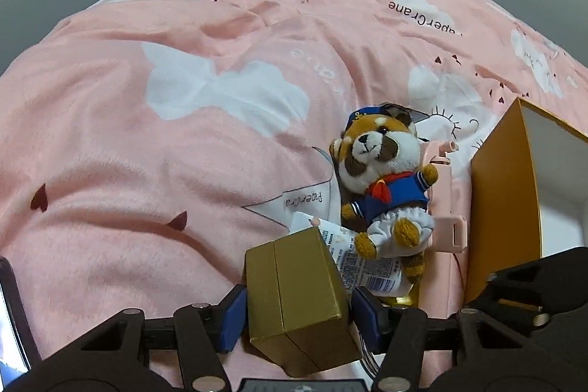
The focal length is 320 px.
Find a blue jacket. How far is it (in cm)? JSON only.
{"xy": [407, 190], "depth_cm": 21.9}
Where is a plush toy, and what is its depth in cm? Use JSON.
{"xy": [377, 156], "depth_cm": 22.6}
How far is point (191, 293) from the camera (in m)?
0.141
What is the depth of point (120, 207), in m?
0.123
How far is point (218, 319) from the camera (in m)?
0.106
